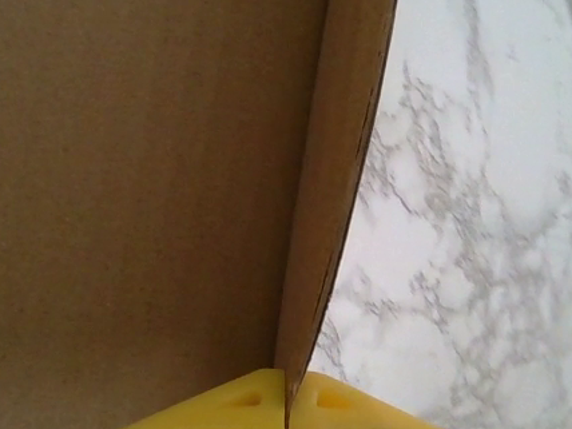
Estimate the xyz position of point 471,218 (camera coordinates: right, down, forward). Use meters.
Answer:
(0.102, 0.002, 0.287)

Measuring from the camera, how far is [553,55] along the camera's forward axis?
0.321 m

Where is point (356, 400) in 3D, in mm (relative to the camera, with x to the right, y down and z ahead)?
(11, 28, 79)

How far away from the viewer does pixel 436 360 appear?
29.1 centimetres

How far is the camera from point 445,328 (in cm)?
29.2

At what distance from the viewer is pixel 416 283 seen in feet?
0.857

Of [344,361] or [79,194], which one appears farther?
[344,361]

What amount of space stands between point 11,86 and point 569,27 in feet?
1.096

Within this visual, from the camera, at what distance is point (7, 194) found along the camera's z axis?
0.362 ft

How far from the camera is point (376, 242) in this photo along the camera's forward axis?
23.1 centimetres

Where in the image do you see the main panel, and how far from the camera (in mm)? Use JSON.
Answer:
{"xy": [59, 161], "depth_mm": 114}

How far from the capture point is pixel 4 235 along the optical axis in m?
0.110

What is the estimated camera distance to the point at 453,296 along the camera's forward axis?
0.291 metres

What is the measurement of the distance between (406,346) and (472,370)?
3.45 inches

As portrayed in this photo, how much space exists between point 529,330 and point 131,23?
0.366 m

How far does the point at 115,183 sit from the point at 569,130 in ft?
1.119

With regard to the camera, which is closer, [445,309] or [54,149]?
[54,149]

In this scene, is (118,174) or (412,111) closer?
(118,174)
